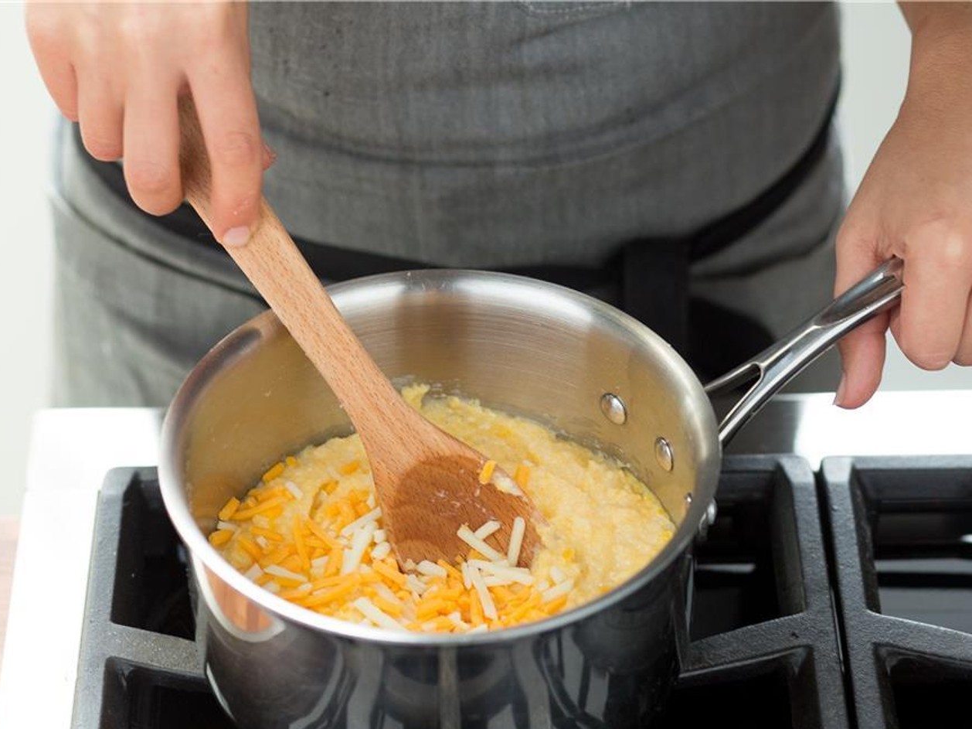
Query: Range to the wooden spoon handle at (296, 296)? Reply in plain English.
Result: In camera coordinates, the wooden spoon handle at (296, 296) has a depth of 73.2 cm.
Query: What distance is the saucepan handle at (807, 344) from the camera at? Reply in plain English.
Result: The range from the camera to the saucepan handle at (807, 344) is 75.3 cm.
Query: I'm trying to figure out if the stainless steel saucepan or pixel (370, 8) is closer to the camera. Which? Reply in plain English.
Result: Weighing the stainless steel saucepan against pixel (370, 8) for camera distance, the nearer is the stainless steel saucepan.
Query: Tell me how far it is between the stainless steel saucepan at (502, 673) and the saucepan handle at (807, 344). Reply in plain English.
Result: The actual distance between the stainless steel saucepan at (502, 673) and the saucepan handle at (807, 344) is close to 17.8 cm.
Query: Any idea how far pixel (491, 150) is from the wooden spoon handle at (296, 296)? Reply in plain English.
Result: A string stretched from pixel (491, 150) to the wooden spoon handle at (296, 296) would measure 24.8 cm.
